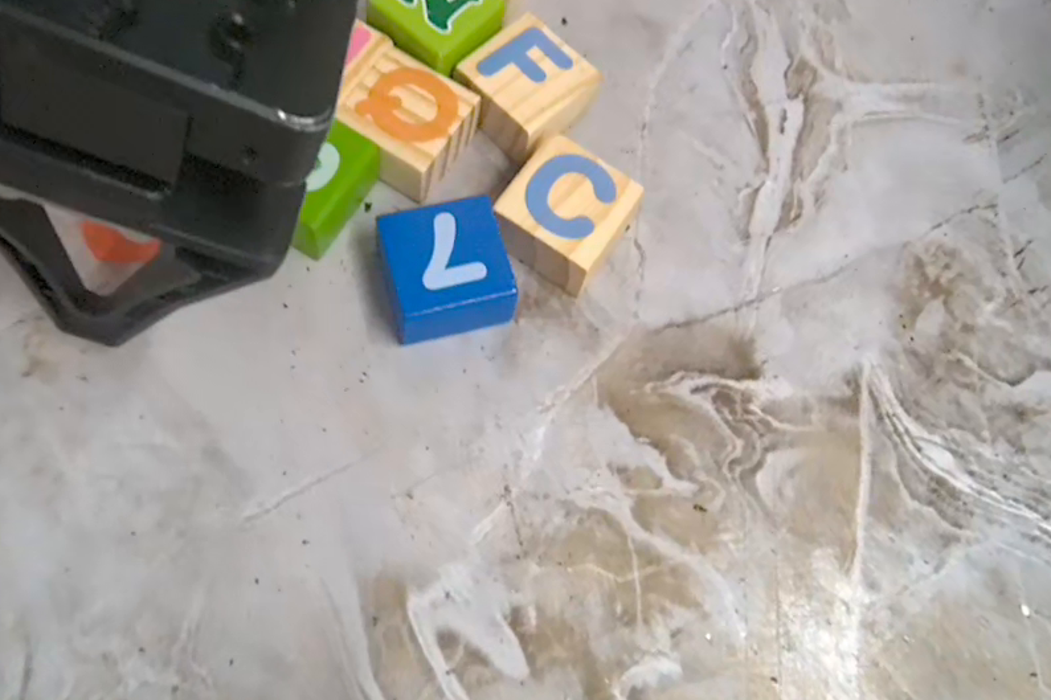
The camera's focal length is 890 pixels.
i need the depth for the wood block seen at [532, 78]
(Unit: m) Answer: 0.247 m.
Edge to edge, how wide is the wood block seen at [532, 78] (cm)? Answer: 3.3 cm.
